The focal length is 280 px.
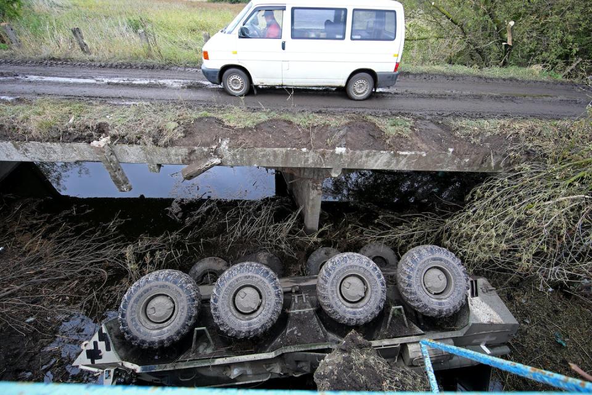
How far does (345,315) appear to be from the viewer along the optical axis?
3719 millimetres

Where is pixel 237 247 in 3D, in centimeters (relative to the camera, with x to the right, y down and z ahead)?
(-126, 108, 603)

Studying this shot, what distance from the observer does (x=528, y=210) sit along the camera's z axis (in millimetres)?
4191

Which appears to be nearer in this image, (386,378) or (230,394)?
(230,394)

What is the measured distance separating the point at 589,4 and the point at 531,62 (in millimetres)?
1956

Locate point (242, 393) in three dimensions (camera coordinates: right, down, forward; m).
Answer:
(-0.21, 0.77, 1.11)

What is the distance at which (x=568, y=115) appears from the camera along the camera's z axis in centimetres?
660

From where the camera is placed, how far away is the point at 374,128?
530 cm

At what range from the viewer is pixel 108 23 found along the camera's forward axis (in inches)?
446

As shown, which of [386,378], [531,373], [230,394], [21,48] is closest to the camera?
[230,394]

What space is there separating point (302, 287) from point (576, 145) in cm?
504

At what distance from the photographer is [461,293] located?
3.89m

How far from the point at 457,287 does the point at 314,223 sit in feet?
10.2

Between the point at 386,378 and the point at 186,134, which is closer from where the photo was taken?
the point at 386,378

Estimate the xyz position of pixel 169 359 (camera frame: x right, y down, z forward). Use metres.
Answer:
(-1.61, 2.07, 3.60)

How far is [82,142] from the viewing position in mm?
4746

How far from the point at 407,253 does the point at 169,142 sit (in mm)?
4281

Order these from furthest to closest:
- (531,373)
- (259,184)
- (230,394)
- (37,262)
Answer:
(259,184)
(37,262)
(531,373)
(230,394)

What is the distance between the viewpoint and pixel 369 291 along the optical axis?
3.87 meters

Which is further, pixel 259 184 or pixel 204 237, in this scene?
pixel 259 184

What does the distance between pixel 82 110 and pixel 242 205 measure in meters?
3.57

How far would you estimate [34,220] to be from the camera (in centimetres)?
625

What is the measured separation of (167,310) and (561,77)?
524 inches
